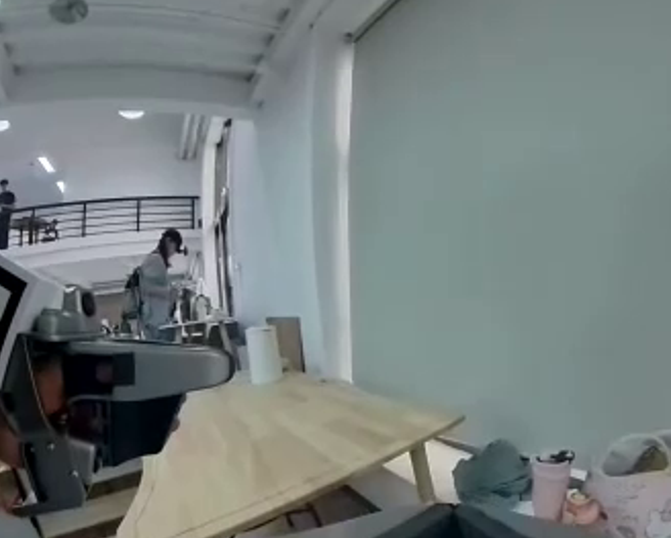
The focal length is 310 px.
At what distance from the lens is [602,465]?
415 mm

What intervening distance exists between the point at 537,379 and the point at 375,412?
0.50 metres

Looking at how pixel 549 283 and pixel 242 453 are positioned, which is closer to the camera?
pixel 242 453

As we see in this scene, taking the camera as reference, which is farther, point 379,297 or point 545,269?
point 379,297

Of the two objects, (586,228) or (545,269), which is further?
(545,269)

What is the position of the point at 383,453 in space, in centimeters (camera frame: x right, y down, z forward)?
(7.6, 35.5, 53.7)

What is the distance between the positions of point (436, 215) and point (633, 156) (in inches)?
26.38

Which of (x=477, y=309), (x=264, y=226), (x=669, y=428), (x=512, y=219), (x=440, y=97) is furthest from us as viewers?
(x=264, y=226)

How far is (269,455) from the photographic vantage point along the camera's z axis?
1.982 feet

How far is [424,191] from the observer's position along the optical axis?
3.831 ft

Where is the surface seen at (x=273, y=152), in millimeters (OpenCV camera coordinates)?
(-421, -756, 2159)

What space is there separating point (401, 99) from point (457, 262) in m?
0.75

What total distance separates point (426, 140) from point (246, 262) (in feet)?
6.95

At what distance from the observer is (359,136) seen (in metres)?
1.55

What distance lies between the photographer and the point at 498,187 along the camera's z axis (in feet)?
2.90

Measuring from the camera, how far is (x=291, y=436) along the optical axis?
68.7 centimetres

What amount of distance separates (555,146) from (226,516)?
43.70 inches

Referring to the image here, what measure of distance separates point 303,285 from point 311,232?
11.43 inches

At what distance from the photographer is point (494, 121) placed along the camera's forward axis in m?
0.89

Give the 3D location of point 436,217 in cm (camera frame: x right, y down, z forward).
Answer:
(35.3, -19.6, 111.3)

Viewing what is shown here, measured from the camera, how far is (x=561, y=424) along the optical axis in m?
0.66

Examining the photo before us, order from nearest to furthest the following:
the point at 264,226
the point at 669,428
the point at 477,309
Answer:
the point at 669,428, the point at 477,309, the point at 264,226

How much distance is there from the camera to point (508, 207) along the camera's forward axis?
85.0cm
